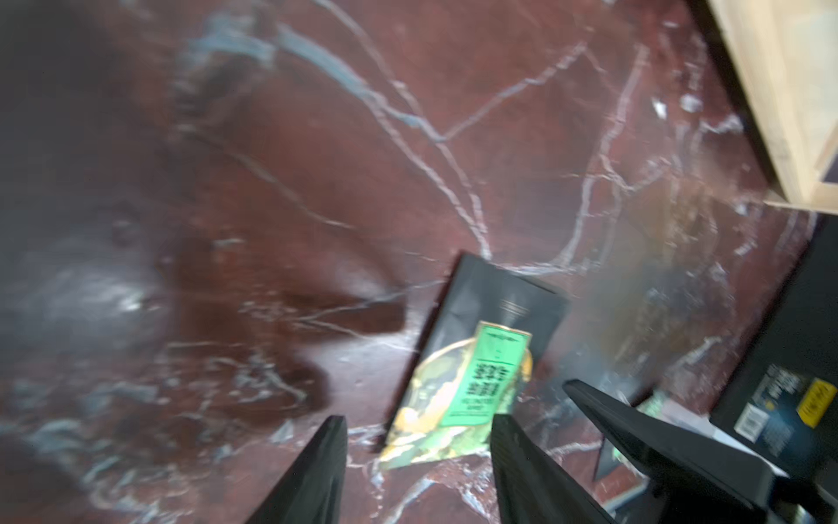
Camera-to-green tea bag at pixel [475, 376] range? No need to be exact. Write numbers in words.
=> Thirteen centimetres.
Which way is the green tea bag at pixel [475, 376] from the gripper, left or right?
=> Right.
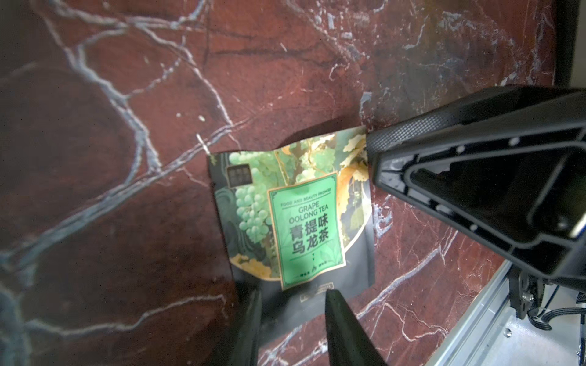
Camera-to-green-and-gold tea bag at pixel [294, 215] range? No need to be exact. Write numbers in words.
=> Ten centimetres.
